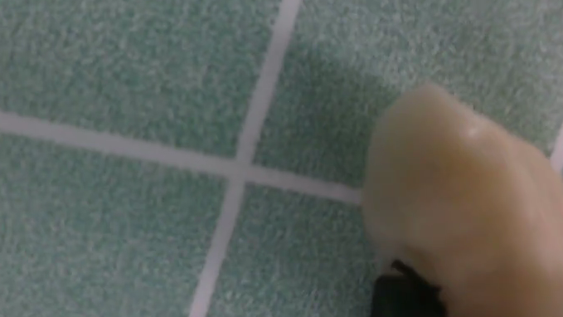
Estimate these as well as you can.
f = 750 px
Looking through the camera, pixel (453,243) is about 103mm away.
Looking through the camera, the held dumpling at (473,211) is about 102mm away.
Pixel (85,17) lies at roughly 97mm from the camera.
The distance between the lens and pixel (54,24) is 96mm.
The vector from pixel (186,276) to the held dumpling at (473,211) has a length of 42mm.
